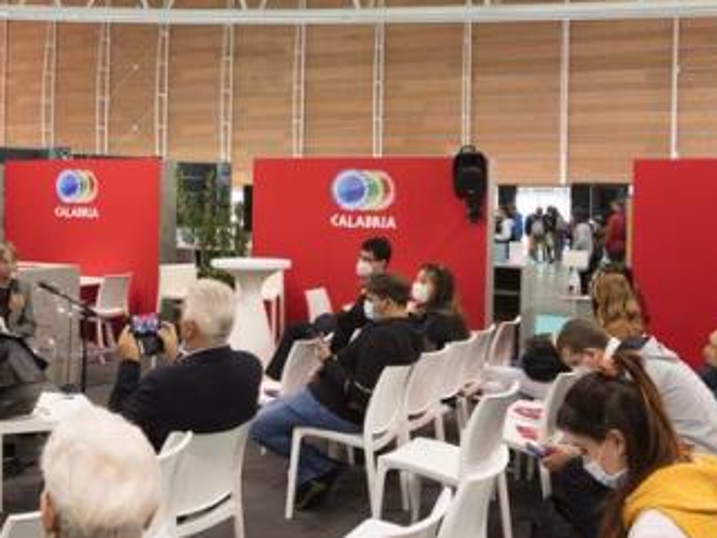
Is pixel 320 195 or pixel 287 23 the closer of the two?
pixel 320 195

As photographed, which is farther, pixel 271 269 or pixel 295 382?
pixel 271 269

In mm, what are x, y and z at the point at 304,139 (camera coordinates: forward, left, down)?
(16915, 864, -2031)

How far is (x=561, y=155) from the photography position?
15.6 meters

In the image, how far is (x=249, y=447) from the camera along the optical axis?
696 centimetres

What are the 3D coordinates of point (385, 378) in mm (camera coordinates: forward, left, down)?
(5257, -129, 543)

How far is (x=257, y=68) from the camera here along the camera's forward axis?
56.1 ft

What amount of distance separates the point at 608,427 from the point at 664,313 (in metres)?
6.52

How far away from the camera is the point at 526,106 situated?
15.8 meters

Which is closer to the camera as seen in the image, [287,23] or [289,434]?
[289,434]

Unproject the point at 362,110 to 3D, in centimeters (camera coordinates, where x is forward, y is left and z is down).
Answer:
(1658, -4, -242)

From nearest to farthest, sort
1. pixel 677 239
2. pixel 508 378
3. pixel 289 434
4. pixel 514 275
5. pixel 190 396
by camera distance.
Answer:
pixel 190 396 → pixel 289 434 → pixel 508 378 → pixel 677 239 → pixel 514 275

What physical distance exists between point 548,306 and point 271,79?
659 cm

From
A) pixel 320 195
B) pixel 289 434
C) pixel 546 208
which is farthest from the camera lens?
pixel 546 208

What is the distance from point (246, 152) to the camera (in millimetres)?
17123

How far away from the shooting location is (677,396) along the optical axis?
14.0ft

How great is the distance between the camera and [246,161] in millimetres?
17066

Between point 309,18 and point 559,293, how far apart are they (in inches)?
208

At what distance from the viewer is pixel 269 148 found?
17.1m

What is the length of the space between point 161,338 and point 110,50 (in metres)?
14.0

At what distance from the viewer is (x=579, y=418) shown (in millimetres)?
2582

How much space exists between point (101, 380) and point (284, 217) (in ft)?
8.05

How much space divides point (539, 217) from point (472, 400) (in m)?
8.79
